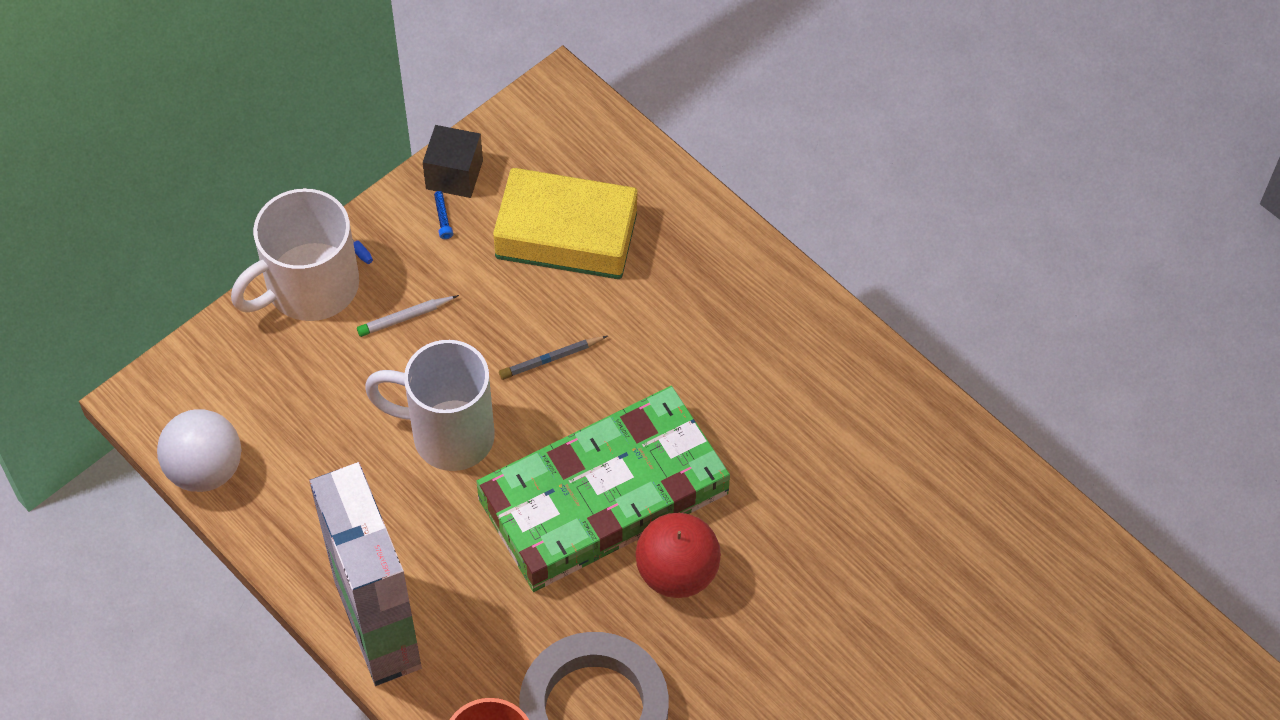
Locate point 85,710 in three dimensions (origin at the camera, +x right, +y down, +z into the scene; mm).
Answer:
(-582, 368, 2432)

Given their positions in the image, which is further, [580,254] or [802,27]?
[802,27]

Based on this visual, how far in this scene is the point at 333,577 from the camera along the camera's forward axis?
1834mm

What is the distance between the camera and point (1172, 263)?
2724 millimetres

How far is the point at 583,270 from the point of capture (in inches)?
78.33

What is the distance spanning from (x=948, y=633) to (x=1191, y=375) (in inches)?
36.54

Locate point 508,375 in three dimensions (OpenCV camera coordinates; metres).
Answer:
(-0.110, 0.013, 1.935)

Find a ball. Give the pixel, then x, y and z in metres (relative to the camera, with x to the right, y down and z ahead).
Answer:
[199, 450], at (-0.349, 0.072, 1.834)

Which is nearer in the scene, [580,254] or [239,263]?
[580,254]

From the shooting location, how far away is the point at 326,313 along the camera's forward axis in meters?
1.963

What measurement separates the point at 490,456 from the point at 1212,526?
3.277 ft

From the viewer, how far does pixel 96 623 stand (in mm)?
2482

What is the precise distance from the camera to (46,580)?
250.7cm

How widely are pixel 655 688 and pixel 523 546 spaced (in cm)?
15.5

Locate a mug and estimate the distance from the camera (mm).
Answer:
[443,388], 1906 mm

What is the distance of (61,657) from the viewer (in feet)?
8.077

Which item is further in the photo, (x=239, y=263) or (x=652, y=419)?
(x=239, y=263)

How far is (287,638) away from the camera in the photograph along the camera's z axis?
247.5 centimetres

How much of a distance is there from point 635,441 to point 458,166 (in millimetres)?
307
